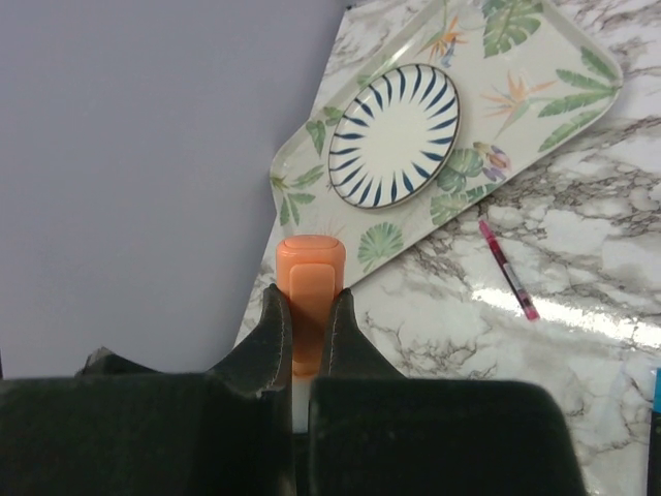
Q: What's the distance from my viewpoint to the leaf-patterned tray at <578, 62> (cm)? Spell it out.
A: Forty-one centimetres.
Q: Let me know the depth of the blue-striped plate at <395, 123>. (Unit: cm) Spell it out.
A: Fifty-four centimetres.
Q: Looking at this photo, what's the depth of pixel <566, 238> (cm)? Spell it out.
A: Thirty-eight centimetres.
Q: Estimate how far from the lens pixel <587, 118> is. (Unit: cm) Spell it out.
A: Thirty-nine centimetres.
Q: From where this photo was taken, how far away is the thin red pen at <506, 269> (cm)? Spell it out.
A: Forty centimetres.
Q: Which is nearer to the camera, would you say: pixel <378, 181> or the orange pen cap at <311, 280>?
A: The orange pen cap at <311, 280>.
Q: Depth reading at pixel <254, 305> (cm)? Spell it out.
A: Sixty-eight centimetres.
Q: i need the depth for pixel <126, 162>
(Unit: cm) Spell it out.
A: Fifty-five centimetres.
